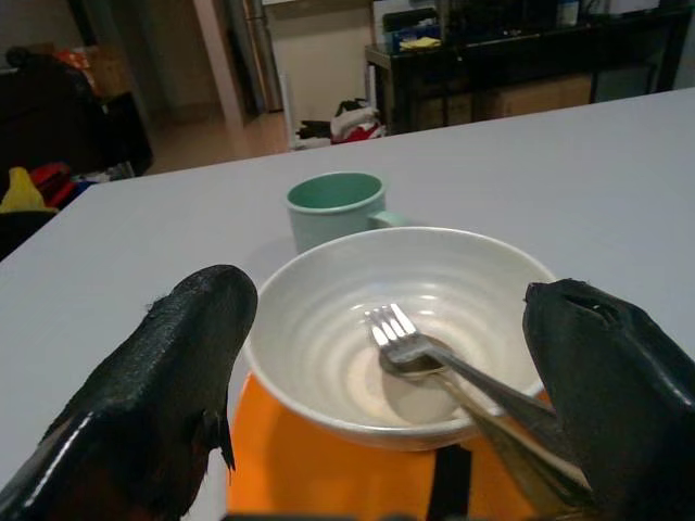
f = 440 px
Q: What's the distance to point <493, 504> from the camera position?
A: about 0.198 meters
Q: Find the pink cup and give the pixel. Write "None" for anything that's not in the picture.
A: None
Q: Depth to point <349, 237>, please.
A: about 0.284 meters
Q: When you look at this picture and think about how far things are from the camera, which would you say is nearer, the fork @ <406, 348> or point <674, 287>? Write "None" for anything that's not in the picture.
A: the fork @ <406, 348>
